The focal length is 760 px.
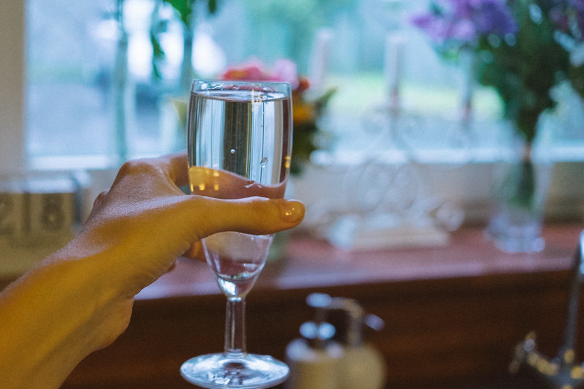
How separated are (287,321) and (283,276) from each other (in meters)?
0.08

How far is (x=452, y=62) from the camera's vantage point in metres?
1.78

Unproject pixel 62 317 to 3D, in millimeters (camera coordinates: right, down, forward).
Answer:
(-152, 81, 496)

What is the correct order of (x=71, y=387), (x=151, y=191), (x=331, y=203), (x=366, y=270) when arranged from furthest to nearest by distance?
1. (x=331, y=203)
2. (x=366, y=270)
3. (x=71, y=387)
4. (x=151, y=191)

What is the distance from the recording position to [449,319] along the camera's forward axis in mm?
1470

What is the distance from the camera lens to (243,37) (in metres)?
1.71

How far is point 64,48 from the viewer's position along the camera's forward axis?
5.08 feet

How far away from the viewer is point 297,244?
1.62 metres

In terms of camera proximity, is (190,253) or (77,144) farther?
(77,144)

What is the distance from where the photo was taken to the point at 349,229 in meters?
1.63

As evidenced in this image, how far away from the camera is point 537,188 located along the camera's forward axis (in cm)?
170

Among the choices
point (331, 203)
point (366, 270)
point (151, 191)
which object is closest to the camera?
point (151, 191)

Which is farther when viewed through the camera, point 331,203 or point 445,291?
point 331,203

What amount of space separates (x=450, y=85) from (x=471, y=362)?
756 mm

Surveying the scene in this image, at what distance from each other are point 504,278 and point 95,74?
929 mm

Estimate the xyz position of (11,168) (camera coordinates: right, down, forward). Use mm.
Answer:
(-544, -50, 1456)

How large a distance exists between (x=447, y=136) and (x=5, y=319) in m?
1.58

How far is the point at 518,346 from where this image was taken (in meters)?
1.42

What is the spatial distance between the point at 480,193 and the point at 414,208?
0.65 feet

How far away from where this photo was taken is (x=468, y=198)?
1.88m

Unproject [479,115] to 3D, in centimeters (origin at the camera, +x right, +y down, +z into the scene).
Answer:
(48, -20, 196)

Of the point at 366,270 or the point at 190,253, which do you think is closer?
the point at 190,253

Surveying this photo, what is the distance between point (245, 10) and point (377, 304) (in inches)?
28.6
